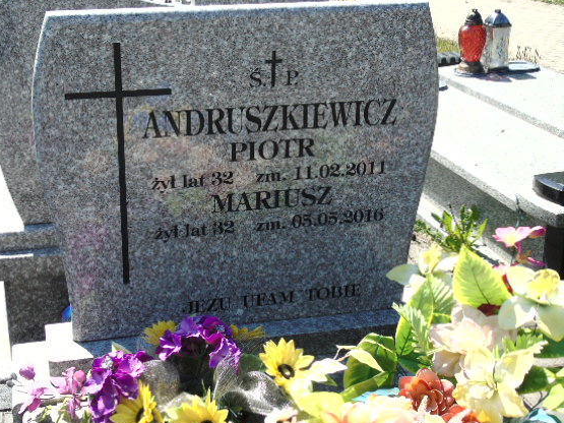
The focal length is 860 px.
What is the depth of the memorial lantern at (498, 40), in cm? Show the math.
Opposite edges: (498, 9), (495, 71)
Real size: about 34.1 cm
Size in pixels = sqrt((498 - 495)^2 + (71 - 9)^2) = 62 px
Distance = focal length * real size / size in pixels = 860 * 34.1 / 62 = 473.0 cm
